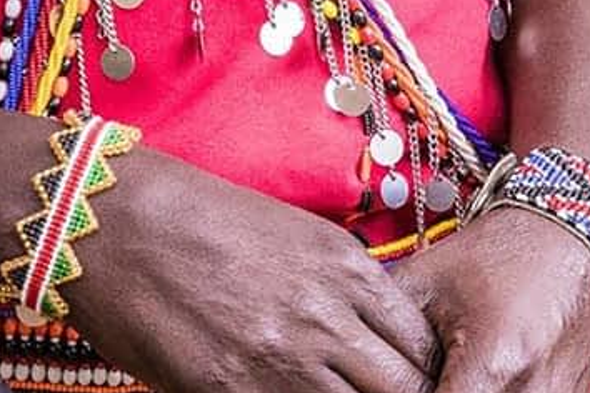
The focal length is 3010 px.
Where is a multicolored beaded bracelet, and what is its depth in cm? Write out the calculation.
Pixel: (64, 212)
Opposite edges: (27, 322), (100, 119)
Size in pixels = √((100 − 27)² + (322 − 119)²) = 216 px
Actual size ≈ 6.6 cm
Depth = focal length × actual size / size in pixels = 3010 × 6.6 / 216 = 92.0 cm
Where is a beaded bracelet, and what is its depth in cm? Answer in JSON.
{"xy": [584, 218], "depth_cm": 98.9}
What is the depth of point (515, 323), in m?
0.948
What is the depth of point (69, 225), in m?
0.915
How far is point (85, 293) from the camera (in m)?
0.917
